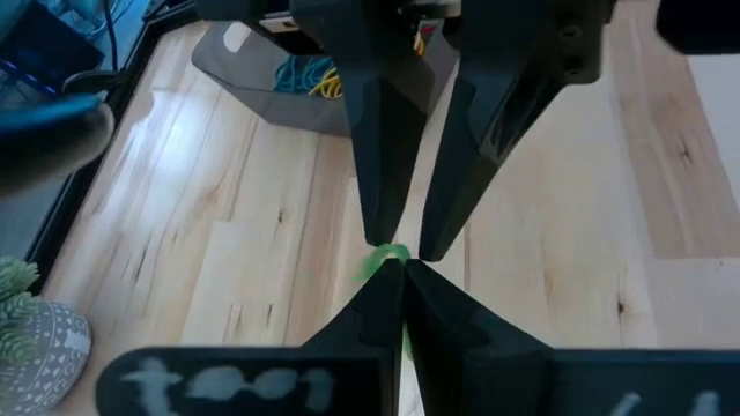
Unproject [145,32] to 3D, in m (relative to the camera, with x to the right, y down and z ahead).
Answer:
(-0.331, -0.261, 0.539)

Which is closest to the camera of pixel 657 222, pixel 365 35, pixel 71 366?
pixel 365 35

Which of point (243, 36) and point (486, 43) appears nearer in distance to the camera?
point (486, 43)

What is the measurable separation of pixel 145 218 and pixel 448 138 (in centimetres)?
37.5

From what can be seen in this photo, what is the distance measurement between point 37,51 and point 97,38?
0.54m

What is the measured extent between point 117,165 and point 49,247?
11.3 cm

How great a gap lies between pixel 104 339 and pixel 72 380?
0.117ft

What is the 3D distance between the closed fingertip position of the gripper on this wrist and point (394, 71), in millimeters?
62

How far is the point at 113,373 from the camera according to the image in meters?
0.04

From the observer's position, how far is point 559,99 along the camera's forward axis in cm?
24.3

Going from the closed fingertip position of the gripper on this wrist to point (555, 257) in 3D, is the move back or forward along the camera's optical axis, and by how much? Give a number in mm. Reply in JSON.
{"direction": "forward", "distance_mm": 94}

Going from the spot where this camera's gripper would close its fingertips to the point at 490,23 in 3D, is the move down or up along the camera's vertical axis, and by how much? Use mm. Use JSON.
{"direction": "up", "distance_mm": 61}

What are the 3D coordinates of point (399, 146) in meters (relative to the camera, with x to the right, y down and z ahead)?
(0.008, -0.021, 0.118)

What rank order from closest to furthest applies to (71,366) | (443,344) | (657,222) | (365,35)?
(443,344)
(365,35)
(657,222)
(71,366)

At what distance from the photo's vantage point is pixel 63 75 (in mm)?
2603

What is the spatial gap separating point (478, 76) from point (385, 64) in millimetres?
31

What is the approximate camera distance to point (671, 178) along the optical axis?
19.6 cm

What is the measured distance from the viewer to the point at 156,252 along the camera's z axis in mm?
344

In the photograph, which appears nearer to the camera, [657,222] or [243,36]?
[657,222]

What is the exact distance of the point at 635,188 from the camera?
0.661ft

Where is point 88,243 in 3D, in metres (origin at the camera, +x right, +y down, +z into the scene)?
(-0.303, 0.033, 0.396)

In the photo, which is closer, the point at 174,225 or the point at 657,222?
the point at 657,222

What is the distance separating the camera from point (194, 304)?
298mm

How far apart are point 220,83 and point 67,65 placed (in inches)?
125.89

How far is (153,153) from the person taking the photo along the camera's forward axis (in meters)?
0.42

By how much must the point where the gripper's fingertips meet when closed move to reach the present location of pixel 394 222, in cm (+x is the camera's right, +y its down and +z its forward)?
(-0.3, -1.6, 1.0)

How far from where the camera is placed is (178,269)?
323 mm
